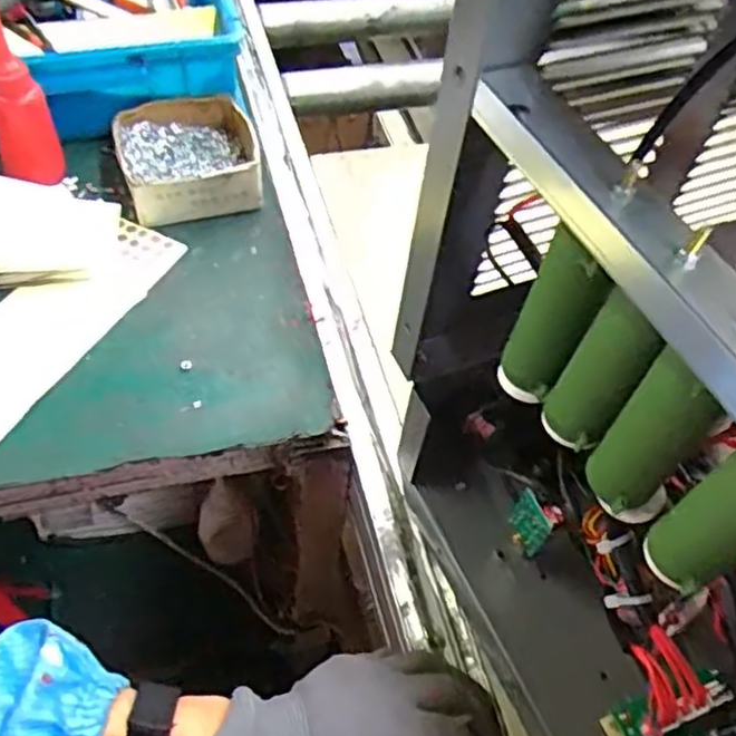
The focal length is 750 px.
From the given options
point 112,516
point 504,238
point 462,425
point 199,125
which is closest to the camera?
point 504,238

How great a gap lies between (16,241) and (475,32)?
1.303ft

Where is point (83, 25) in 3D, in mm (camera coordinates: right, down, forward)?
(-253, -303, 675)

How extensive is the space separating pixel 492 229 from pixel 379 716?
259 millimetres

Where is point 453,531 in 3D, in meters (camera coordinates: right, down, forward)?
(0.055, 0.107, 0.485)

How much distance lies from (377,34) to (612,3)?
698mm

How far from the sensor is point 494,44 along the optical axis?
0.310 metres

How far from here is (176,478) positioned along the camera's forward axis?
0.507 metres

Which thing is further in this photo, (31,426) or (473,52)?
(31,426)

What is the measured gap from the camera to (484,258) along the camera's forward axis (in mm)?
425

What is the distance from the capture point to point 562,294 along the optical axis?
1.011 feet

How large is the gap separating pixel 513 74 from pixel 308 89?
54.1cm

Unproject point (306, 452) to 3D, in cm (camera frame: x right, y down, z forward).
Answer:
(-4.3, 5.8, 51.2)

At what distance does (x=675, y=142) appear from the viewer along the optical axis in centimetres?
42.2

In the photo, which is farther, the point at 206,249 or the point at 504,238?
the point at 206,249

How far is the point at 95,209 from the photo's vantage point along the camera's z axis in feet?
1.928

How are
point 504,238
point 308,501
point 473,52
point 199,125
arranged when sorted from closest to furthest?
point 473,52, point 504,238, point 308,501, point 199,125

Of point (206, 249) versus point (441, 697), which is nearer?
point (441, 697)

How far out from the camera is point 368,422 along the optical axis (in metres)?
0.559

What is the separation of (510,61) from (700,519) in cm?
20.0

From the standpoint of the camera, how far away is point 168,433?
49.2 cm

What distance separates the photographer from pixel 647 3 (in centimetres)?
34.1

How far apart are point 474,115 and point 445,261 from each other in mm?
125
